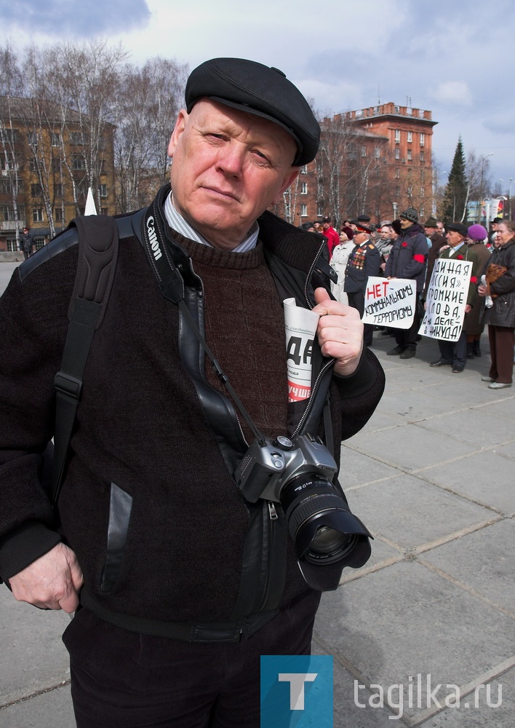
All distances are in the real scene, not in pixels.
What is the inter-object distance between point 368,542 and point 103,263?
0.76 m

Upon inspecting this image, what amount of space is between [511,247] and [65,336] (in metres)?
6.81

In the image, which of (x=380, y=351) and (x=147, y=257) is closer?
(x=147, y=257)

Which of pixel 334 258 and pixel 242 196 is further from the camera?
pixel 334 258

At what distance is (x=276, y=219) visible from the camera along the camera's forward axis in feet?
5.19

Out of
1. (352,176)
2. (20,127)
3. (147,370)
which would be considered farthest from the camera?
(352,176)

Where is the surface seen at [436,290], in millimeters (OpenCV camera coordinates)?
(2475, -1009, 8617)

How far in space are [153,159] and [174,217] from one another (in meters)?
39.1

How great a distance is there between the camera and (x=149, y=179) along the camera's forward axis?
129 feet

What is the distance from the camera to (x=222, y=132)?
134 cm

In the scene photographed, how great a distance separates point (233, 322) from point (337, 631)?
187 centimetres

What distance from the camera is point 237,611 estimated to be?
1318 mm

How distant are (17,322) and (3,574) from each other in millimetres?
518

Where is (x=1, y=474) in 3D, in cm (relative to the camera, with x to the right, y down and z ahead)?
(-52, 23, 128)

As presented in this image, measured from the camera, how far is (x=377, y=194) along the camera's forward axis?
54.1 meters

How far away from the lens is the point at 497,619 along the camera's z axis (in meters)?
2.79

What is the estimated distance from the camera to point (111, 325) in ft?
4.10

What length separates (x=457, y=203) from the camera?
75.6 metres

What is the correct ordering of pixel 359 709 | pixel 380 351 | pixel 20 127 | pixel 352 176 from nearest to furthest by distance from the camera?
pixel 359 709 < pixel 380 351 < pixel 20 127 < pixel 352 176

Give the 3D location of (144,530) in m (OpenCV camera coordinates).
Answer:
(-0.22, 0.33, 1.24)

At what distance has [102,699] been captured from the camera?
1.33m

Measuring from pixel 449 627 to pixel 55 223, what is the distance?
54.4 metres

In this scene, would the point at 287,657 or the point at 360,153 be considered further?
the point at 360,153
